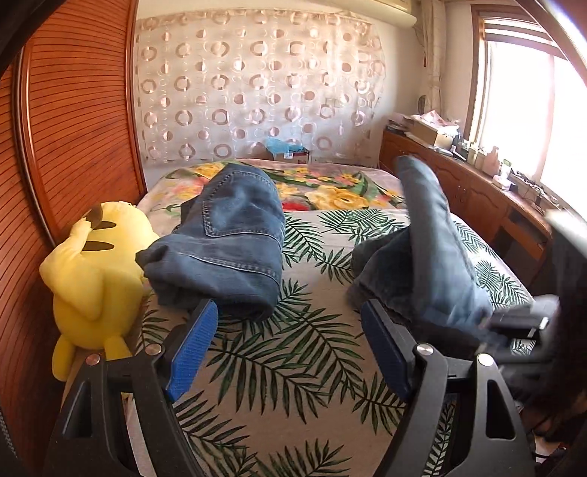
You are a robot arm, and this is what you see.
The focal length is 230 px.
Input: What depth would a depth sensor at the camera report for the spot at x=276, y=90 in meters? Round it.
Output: 1.6
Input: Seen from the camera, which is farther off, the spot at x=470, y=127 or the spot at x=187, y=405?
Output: spot at x=470, y=127
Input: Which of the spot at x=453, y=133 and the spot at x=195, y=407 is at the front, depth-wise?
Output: spot at x=195, y=407
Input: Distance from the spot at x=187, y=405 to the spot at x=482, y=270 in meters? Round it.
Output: 0.5
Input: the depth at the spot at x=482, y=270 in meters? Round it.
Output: 0.3
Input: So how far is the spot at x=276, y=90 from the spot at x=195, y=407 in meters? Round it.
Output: 1.9
